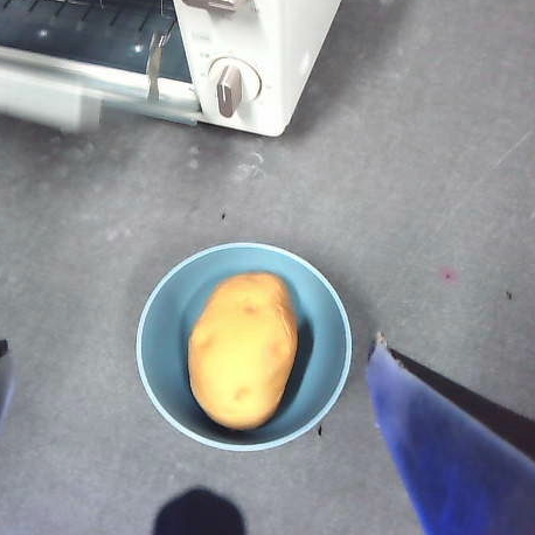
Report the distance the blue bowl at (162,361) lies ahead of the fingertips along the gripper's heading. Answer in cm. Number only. 15.9
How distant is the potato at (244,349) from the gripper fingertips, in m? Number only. 0.162
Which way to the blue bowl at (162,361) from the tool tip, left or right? left
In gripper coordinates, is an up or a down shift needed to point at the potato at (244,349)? down
